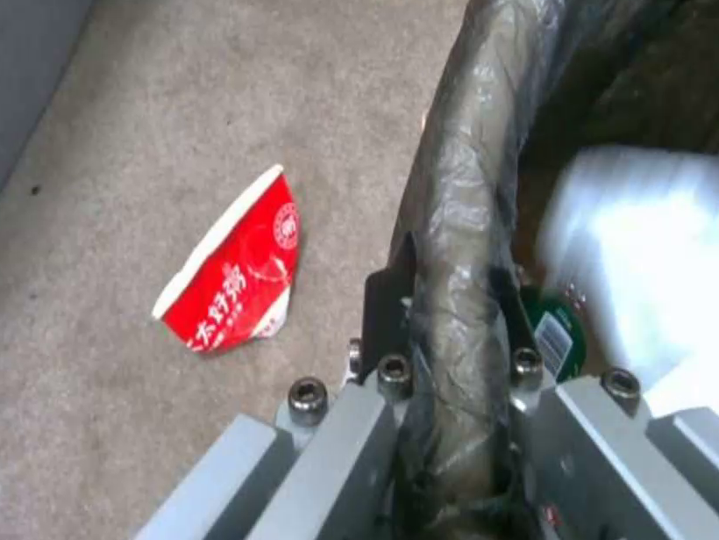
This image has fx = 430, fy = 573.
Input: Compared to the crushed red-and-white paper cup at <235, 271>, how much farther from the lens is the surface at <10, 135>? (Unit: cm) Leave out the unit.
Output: 8.3
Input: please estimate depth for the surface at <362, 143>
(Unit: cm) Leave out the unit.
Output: 60.0
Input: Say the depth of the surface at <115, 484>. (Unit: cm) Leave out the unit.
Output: 39.5
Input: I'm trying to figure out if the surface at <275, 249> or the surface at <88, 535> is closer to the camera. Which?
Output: surface at <88, 535>
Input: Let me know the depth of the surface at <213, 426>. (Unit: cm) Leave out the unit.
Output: 42.3
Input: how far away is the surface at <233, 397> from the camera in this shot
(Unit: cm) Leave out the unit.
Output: 43.6
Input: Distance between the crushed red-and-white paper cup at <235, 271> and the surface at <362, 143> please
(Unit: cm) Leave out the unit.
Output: 24.4
